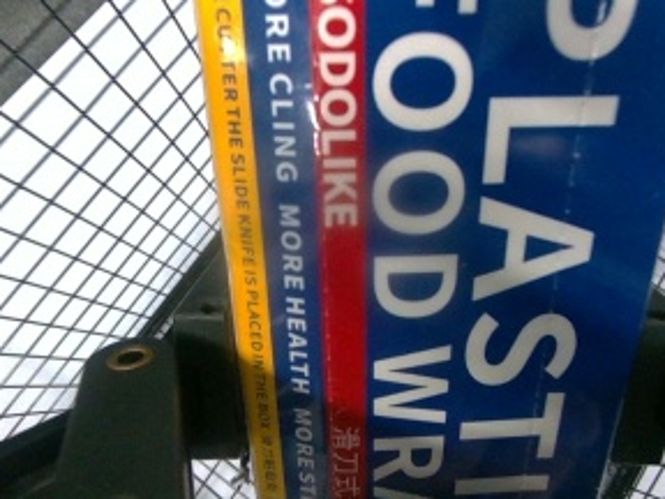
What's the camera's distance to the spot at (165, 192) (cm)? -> Around 25.6 cm.
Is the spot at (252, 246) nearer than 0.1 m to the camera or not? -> Yes.
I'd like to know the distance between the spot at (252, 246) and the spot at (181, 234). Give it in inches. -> Around 8.2 in.
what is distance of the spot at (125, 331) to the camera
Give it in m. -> Around 0.241 m.
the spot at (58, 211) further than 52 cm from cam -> No.
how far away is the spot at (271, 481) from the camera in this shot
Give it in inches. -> Around 2.5 in.
